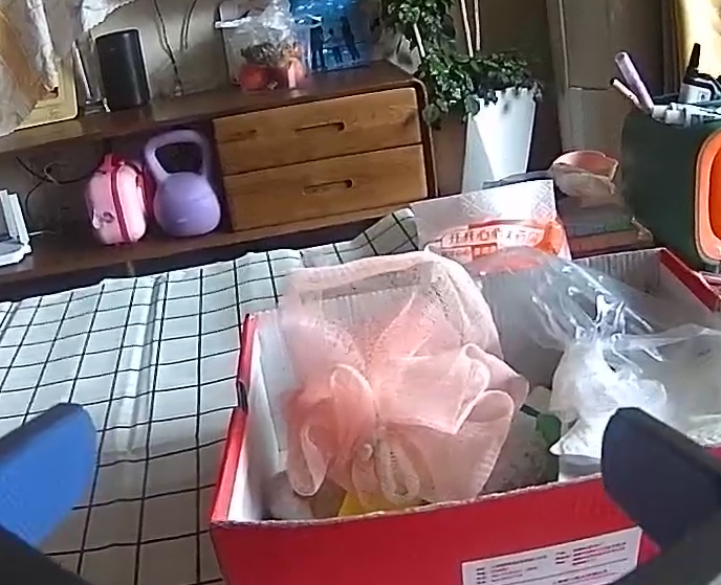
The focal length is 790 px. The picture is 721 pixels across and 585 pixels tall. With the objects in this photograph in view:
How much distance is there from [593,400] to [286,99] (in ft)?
5.189

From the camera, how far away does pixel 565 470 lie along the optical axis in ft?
1.062

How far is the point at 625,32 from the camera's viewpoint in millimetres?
1713

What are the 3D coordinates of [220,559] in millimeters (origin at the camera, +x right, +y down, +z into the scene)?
(-55, 107, 296)

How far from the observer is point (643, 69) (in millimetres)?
1737

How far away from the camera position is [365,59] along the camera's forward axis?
6.647 ft

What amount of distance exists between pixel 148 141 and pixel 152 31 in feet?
1.186

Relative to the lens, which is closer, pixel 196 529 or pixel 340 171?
pixel 196 529

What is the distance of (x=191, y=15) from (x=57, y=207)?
25.48 inches

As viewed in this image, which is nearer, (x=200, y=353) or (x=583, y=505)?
(x=583, y=505)

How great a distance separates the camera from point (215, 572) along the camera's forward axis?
40.7 centimetres

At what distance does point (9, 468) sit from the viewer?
10.8 cm

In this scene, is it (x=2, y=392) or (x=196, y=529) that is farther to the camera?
(x=2, y=392)

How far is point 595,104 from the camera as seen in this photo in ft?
6.010

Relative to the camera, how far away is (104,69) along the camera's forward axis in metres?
1.912

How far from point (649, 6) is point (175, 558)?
169.0cm

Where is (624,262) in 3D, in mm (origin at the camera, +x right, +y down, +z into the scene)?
(166, -17, 473)

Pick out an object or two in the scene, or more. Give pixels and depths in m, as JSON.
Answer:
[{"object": "box", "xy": [422, 555], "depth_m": 0.292}]
